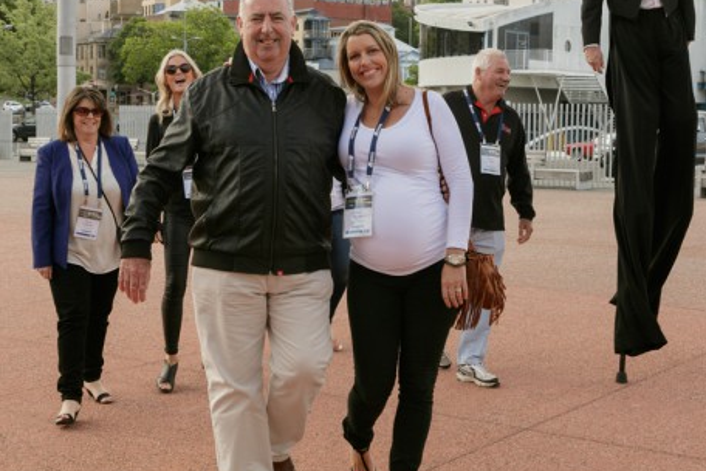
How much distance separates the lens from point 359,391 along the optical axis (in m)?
4.67

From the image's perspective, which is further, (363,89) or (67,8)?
(67,8)

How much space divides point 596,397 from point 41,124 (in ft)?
114

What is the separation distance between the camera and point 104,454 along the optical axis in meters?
5.54

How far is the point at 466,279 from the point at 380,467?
1.16 metres

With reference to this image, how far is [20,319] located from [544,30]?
6854 cm

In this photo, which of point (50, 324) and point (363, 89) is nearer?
point (363, 89)

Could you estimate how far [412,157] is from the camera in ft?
14.6

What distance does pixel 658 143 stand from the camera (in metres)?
6.65

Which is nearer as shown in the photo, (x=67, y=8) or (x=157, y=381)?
(x=157, y=381)

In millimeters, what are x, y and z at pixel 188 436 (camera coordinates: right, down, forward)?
(-804, 976, 5848)

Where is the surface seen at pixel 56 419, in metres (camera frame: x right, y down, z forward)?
(-1.50, 0.93, 6.08)

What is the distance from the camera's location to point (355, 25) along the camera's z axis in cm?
468

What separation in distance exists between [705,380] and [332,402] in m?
2.24

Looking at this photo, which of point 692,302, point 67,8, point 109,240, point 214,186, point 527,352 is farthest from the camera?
point 67,8

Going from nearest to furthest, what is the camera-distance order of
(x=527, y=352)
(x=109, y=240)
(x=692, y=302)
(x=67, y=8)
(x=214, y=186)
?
(x=214, y=186), (x=109, y=240), (x=527, y=352), (x=692, y=302), (x=67, y=8)

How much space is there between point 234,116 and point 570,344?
4478 millimetres

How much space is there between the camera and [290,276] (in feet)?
14.7

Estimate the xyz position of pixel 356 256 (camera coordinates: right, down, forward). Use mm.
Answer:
(15, 79, 4551)

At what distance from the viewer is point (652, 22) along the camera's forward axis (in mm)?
6453

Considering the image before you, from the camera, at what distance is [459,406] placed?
6437 millimetres

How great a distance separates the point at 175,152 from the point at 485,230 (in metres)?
3.00

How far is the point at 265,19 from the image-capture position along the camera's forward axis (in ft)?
14.8
